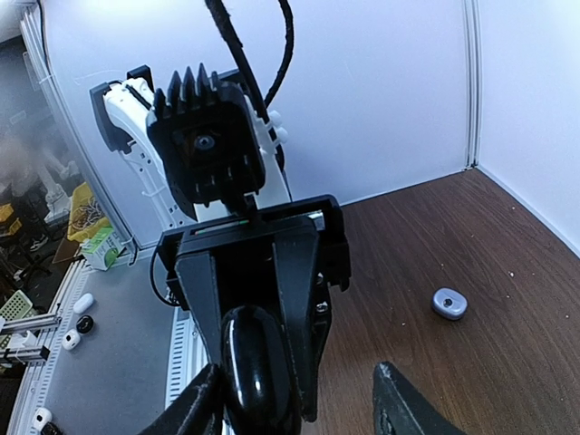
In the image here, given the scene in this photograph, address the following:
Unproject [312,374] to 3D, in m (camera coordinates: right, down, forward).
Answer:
(0.007, 0.058, 0.103)

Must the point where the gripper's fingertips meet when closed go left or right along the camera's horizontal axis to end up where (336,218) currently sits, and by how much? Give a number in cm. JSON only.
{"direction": "right", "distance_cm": 2.1}

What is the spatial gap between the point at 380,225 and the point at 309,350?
592 mm

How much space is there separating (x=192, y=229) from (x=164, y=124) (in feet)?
0.259

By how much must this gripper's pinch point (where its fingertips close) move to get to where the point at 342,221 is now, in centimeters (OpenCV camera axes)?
(2.4, -5.1, 7.1)

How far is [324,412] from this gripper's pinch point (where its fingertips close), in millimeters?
364

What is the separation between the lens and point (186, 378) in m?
0.458

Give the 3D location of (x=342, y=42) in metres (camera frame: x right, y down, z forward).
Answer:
(0.106, -0.383, 0.600)

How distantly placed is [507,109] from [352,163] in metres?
0.431

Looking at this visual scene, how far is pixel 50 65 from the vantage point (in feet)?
1.582

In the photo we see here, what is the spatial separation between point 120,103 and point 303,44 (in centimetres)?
42.0

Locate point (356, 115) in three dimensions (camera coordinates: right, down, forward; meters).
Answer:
(0.150, -0.240, 0.703)

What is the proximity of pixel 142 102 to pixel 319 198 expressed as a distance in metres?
0.288

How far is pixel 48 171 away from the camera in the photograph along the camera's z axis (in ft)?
3.321

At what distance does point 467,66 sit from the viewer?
66.3 centimetres

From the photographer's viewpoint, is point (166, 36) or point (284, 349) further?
point (166, 36)

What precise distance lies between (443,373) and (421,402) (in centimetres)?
40.5

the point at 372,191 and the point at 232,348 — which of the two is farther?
the point at 372,191

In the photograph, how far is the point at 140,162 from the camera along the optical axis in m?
0.422

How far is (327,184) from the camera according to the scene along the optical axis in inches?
31.15

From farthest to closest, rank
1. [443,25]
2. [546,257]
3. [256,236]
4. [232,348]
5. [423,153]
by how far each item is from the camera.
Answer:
[423,153] → [443,25] → [546,257] → [256,236] → [232,348]

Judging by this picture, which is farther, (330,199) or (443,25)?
(443,25)

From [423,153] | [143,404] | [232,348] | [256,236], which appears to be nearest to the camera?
[232,348]

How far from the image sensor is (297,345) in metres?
0.107

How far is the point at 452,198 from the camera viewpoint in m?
0.682

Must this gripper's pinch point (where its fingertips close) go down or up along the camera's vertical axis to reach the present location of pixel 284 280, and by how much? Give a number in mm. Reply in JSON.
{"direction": "up", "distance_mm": 28}

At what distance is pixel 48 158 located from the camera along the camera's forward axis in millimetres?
977
